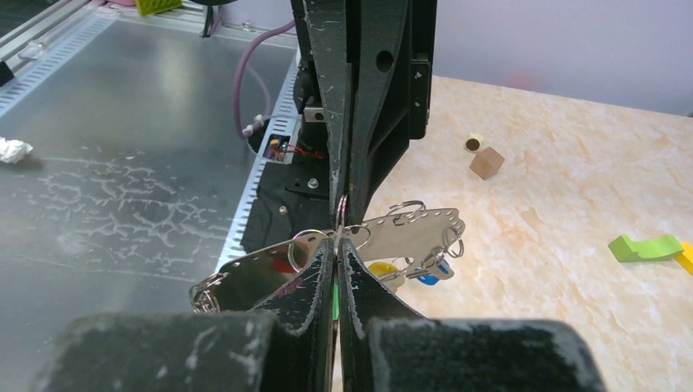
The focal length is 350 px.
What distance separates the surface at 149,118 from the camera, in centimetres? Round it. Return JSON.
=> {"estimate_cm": 49}
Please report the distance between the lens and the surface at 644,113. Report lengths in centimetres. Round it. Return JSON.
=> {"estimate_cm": 68}
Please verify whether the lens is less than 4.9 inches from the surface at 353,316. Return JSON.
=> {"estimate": true}
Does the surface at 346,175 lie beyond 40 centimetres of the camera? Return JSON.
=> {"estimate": false}
